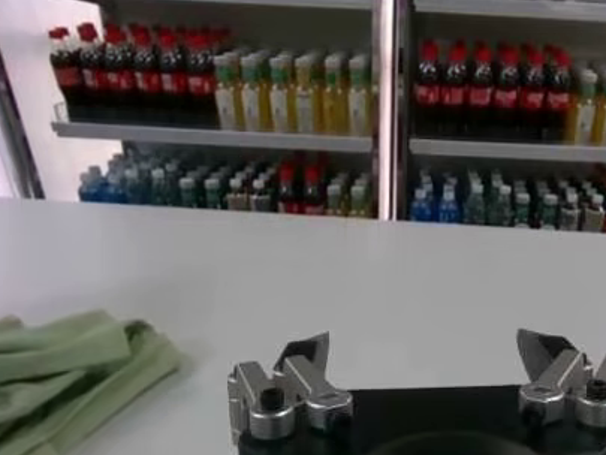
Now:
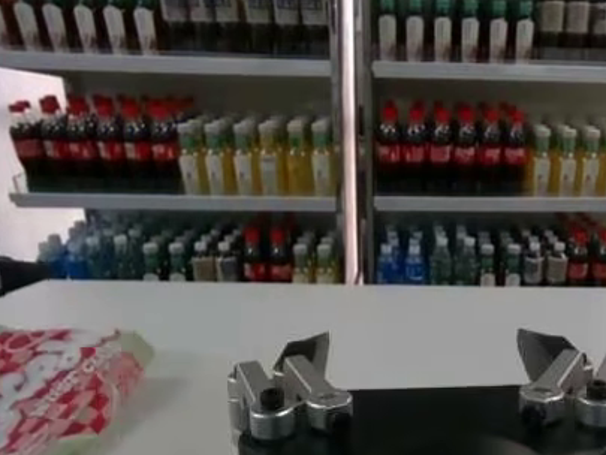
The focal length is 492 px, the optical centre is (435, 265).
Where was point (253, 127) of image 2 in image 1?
[290, 62]
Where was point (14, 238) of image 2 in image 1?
[56, 168]
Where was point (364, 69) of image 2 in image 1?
[404, 2]
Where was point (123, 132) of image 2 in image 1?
[160, 63]
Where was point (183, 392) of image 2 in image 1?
[228, 318]
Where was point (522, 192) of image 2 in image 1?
[563, 140]
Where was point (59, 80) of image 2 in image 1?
[95, 6]
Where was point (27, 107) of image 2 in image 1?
[66, 33]
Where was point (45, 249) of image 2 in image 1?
[86, 180]
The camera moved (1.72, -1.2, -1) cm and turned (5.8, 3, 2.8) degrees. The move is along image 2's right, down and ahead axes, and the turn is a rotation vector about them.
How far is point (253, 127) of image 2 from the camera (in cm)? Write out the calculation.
Match in image 1: (290, 62)
Lens distortion: small
With the camera's turn undone = (290, 62) rotated by (-5.8, -3, -2.8) degrees = (259, 123)
Disparity in x = 259 - 253 = 6 px, too small to triangulate
Depth ≈ 137.1 cm
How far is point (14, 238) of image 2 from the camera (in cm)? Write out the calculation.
Match in image 1: (56, 168)
Lens distortion: too large to triangulate
Depth ≈ 199.0 cm
